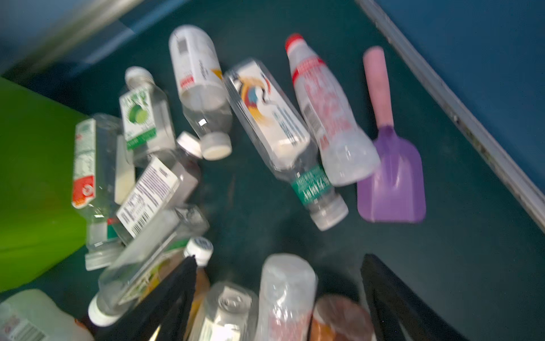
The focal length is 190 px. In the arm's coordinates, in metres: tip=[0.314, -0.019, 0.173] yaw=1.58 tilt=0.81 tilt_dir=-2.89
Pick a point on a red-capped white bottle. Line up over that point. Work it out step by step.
Red-capped white bottle: at (350, 160)
Spot straight below the gripper: (303, 239)
Offset right in the image ~ 0.057 m
Offset up in the image ~ 0.071 m
Image right, in the arm's axes = (cos(yaw), sin(yaw)) = (cos(1.58), sin(1.58)) = (-0.009, 1.000)
Image up, in the arm's axes = (-sin(yaw), cos(yaw)) = (-1.000, -0.009)
Move = offset right * image right + offset up * image up = 0.057 * (-0.009, 1.000) + 0.071 * (-1.000, -0.009) = (-0.072, 0.056) m
Goal = tip + move = (0.314, -0.019) + (-0.072, 0.056) = (0.242, 0.037) m
Distance to move = sqrt((-0.072)**2 + 0.056**2) = 0.091 m
Already lined up (within 0.02 m)? 0.091 >= 0.02, so no
